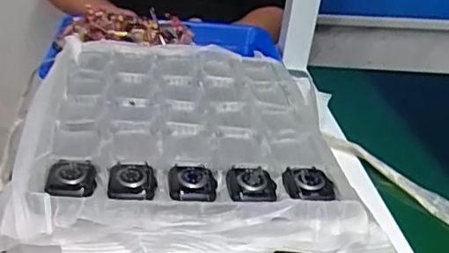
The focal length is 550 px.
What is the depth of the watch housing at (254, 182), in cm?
46.9
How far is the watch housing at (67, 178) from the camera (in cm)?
45.9
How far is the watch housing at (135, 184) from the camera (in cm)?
46.0
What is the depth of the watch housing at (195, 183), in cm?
46.4
